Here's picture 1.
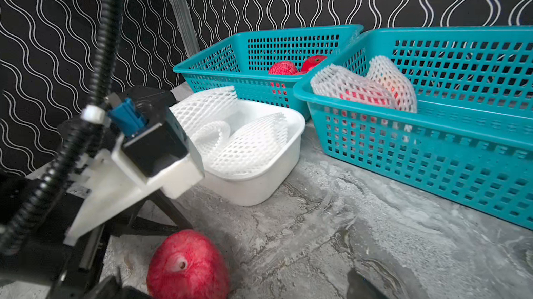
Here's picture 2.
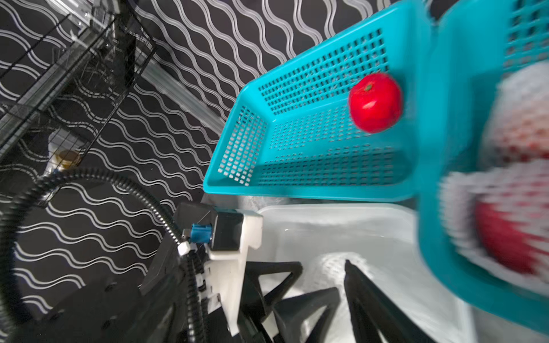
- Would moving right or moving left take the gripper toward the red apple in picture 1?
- left
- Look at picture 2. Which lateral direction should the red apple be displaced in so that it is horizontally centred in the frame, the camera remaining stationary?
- left
